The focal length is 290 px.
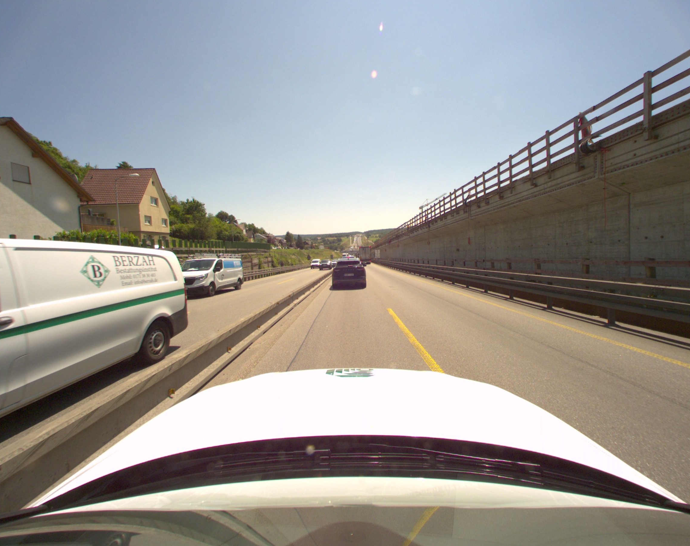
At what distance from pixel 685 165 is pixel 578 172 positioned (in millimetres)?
2871

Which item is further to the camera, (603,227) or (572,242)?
(572,242)

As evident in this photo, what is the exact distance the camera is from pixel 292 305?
949cm

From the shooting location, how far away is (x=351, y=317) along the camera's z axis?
7.75 metres

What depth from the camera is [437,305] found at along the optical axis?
9.34m

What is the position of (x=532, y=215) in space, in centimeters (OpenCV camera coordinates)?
(924, -281, 1423)

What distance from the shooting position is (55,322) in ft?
10.0

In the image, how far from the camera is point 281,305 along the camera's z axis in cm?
832

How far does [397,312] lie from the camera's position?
818 centimetres

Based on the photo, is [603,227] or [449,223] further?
[449,223]

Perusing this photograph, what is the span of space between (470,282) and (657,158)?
7.74 m

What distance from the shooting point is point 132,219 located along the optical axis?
1425 inches

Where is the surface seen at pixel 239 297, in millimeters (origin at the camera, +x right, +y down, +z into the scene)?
(-4874, 1091, 13621)

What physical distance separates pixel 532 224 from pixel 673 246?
645 centimetres

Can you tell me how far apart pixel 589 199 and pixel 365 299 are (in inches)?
354

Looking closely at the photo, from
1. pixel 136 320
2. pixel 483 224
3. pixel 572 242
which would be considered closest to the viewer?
pixel 136 320

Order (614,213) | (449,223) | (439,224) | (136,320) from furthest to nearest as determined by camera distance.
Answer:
(439,224) > (449,223) > (614,213) > (136,320)

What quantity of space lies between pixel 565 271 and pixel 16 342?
13.4 m

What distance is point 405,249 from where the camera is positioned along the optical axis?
160ft

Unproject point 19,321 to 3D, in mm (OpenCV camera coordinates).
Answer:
(-3029, 441, 2751)

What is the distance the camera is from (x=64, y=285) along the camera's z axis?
3.62 meters

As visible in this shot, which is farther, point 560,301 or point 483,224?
point 483,224

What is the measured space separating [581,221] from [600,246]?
1.25 meters
